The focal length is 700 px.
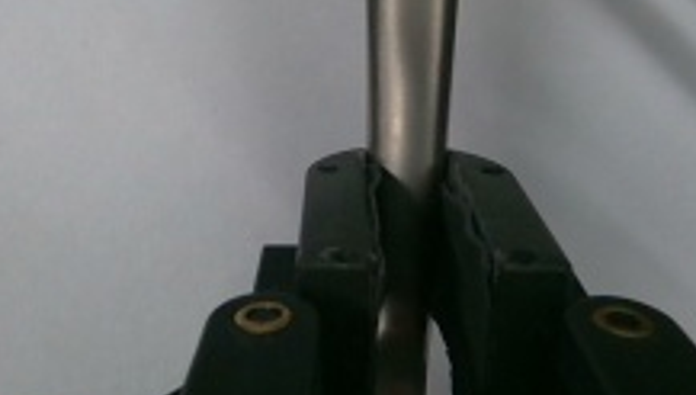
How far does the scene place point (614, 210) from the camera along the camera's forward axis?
142mm

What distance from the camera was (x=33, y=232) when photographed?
0.137 m

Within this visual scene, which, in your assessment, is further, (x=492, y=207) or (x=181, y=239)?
(x=181, y=239)

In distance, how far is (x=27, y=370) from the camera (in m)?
0.137

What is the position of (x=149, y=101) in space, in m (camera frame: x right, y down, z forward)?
(-0.040, -0.019, 0.138)

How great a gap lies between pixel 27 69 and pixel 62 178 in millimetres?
23

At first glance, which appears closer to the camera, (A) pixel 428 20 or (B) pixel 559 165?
(A) pixel 428 20

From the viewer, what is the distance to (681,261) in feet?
0.468

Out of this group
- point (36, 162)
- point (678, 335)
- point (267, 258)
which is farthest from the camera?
point (36, 162)

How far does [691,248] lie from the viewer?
0.469 ft

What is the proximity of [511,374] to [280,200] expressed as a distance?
0.244 feet

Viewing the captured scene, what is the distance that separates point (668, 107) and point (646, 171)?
0.014m

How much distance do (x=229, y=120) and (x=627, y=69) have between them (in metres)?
0.082

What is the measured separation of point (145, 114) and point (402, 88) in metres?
0.072

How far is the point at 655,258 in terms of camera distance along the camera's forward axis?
0.143 metres

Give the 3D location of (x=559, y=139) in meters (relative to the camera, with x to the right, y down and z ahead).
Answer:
(0.043, -0.012, 0.142)

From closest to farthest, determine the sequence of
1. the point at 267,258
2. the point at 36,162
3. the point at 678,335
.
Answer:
the point at 678,335 < the point at 267,258 < the point at 36,162

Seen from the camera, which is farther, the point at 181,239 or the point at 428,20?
the point at 181,239

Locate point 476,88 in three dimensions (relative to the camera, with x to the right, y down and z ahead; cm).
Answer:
(2.6, -2.2, 14.1)

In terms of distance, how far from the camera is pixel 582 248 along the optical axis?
0.466ft

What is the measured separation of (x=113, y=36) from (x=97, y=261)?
0.045 metres

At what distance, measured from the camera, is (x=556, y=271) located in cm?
7.0

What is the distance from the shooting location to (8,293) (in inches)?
5.38
